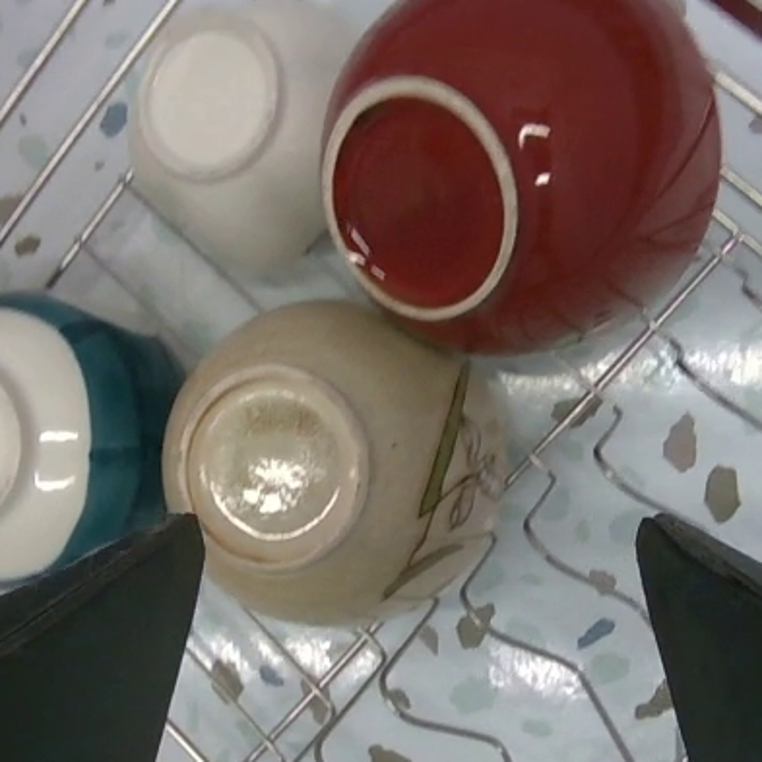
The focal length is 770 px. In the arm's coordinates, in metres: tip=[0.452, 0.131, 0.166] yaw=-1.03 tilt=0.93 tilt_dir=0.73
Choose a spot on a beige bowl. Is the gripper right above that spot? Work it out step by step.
Beige bowl: pixel (336, 448)
Spot straight below the gripper: (492, 508)
Error right in the picture ≈ -0.037 m
Error up in the picture ≈ 0.018 m
Picture right, in the arm's axes = (cos(yaw), sin(yaw)) = (cos(-1.03), sin(-1.03)) = (0.515, -0.857)
Picture up, in the arm's axes = (-sin(yaw), cos(yaw)) = (0.857, 0.515)
Move = error right × picture right + error up × picture up = -0.037 × (0.515, -0.857) + 0.018 × (0.857, 0.515) = (-0.004, 0.041) m
Goal = tip + move = (0.452, 0.131) + (-0.004, 0.041) = (0.448, 0.172) m
Length of the move = √((-0.004)² + 0.041²) = 0.041 m
Lined up (within 0.02 m)? 0.041 ≥ 0.02, so no
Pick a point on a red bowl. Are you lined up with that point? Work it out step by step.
Red bowl: pixel (520, 167)
Spot straight below the gripper: (492, 508)
Error right in the picture ≈ 0.018 m
Error up in the picture ≈ 0.082 m
Picture right, in the arm's axes = (cos(yaw), sin(yaw)) = (cos(-1.03), sin(-1.03)) = (0.515, -0.857)
Picture up, in the arm's axes = (-sin(yaw), cos(yaw)) = (0.857, 0.515)
Move = error right × picture right + error up × picture up = 0.018 × (0.515, -0.857) + 0.082 × (0.857, 0.515) = (0.080, 0.027) m
Goal = tip + move = (0.452, 0.131) + (0.080, 0.027) = (0.532, 0.158) m
Length of the move = √(0.080² + 0.027²) = 0.084 m
Lined up (within 0.02 m)? 0.084 ≥ 0.02, so no
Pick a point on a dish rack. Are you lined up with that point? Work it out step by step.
Dish rack: pixel (481, 741)
Spot straight below the gripper: (492, 508)
Error right in the picture ≈ -0.012 m
Error up in the picture ≈ -0.096 m
Picture right, in the arm's axes = (cos(yaw), sin(yaw)) = (cos(-1.03), sin(-1.03)) = (0.515, -0.857)
Picture up, in the arm's axes = (-sin(yaw), cos(yaw)) = (0.857, 0.515)
Move = error right × picture right + error up × picture up = -0.012 × (0.515, -0.857) + (-0.096) × (0.857, 0.515) = (-0.088, -0.039) m
Goal = tip + move = (0.452, 0.131) + (-0.088, -0.039) = (0.364, 0.092) m
Length of the move = √((-0.088)² + (-0.039)²) = 0.096 m
Lined up (within 0.02 m)? 0.096 ≥ 0.02, so no
